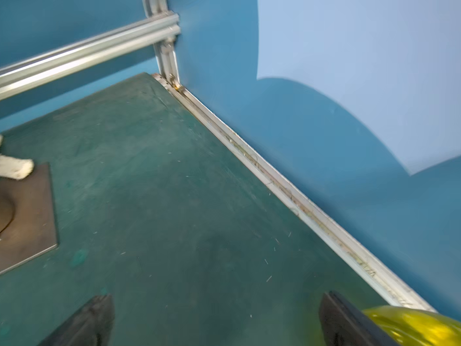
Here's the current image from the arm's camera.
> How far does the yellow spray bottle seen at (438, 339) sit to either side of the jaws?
130 millimetres to the right
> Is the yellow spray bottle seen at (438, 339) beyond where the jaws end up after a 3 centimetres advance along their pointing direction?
no
